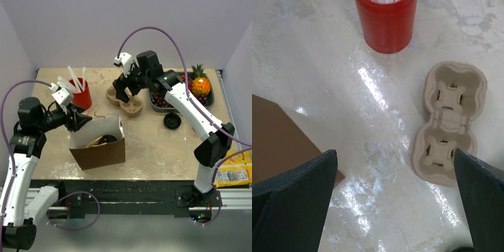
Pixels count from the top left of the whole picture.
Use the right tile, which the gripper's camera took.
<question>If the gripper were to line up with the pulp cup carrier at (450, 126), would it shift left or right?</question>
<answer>right</answer>
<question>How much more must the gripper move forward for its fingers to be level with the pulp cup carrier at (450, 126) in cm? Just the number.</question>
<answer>14.6</answer>
